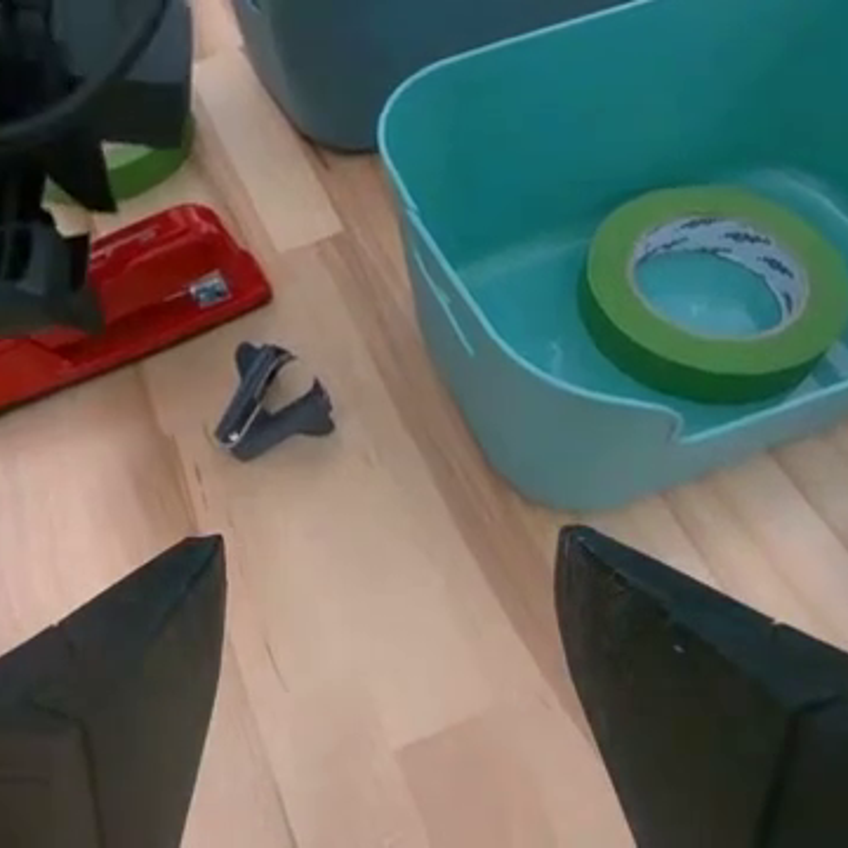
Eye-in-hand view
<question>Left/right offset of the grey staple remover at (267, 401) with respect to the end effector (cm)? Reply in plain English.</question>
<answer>To be in line with the grey staple remover at (267, 401), the fingertips should slide 4.0 cm to the left.</answer>
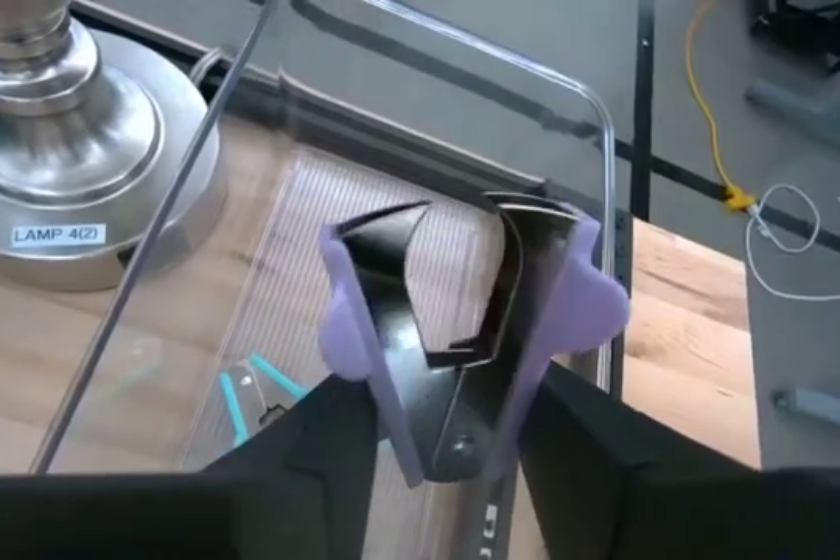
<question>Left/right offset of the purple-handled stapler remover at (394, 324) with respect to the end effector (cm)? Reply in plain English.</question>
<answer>To be in line with the purple-handled stapler remover at (394, 324), the fingertips should slide 1.1 cm to the left.</answer>
